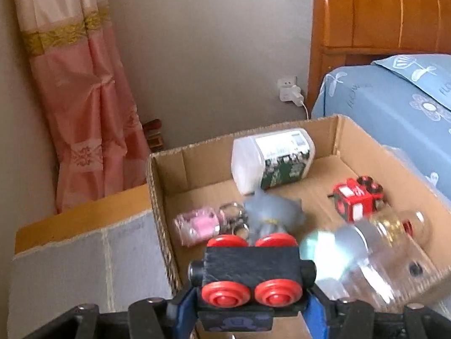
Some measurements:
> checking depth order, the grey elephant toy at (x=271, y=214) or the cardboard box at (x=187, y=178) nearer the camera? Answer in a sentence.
In this photo, of the grey elephant toy at (x=271, y=214) and the cardboard box at (x=187, y=178), the one closer to the camera is the grey elephant toy.
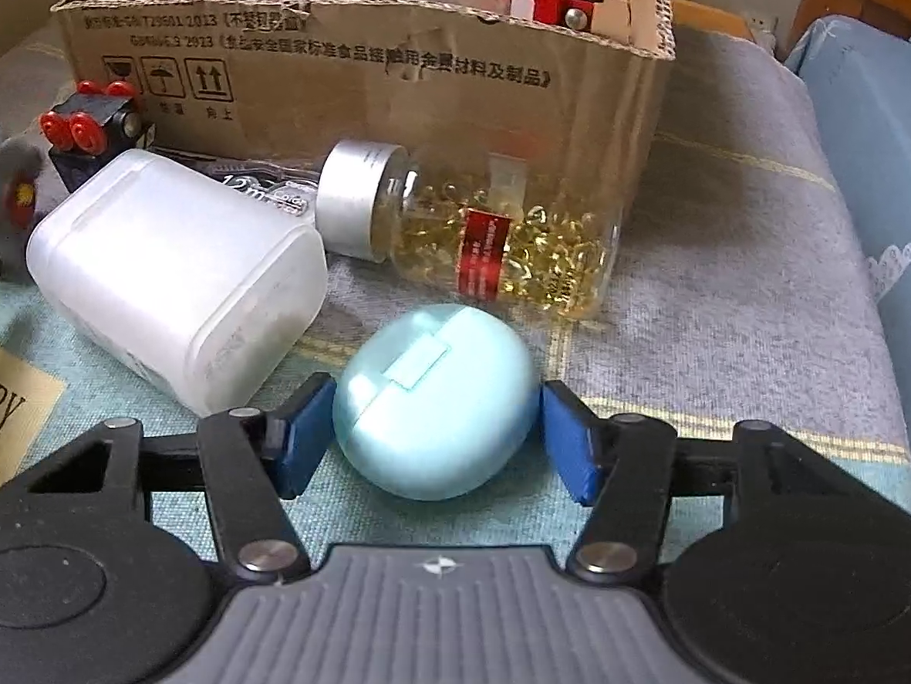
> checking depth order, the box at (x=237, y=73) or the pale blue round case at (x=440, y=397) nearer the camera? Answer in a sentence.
In this photo, of the box at (x=237, y=73) and the pale blue round case at (x=440, y=397), the one closer to the camera is the pale blue round case.
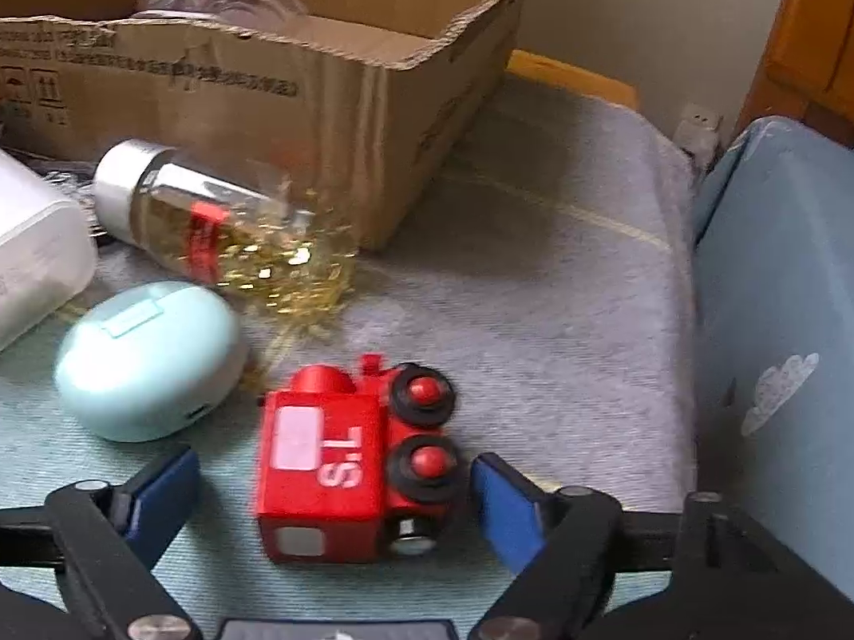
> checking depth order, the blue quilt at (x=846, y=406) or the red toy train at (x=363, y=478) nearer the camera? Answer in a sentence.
In this photo, of the blue quilt at (x=846, y=406) and the red toy train at (x=363, y=478), the one closer to the camera is the red toy train.
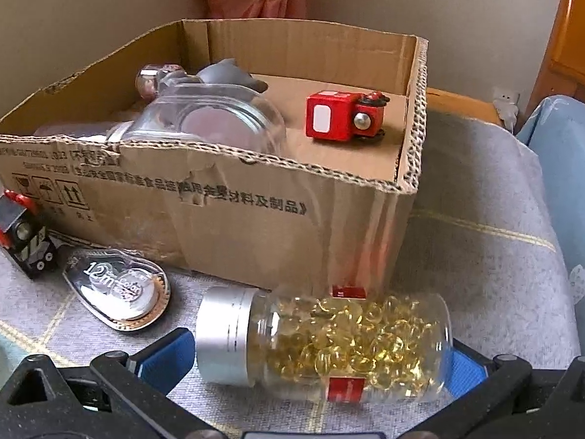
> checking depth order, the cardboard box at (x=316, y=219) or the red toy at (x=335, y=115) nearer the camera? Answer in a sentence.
In this photo, of the cardboard box at (x=316, y=219) and the red toy at (x=335, y=115), the one closer to the camera is the cardboard box.
